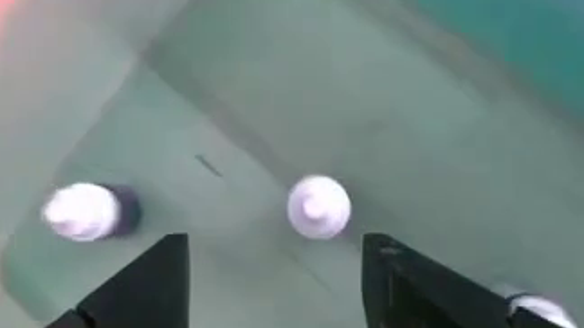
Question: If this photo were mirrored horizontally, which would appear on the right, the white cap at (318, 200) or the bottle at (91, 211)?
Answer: the bottle

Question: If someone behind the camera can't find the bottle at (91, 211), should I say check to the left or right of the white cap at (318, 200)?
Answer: left

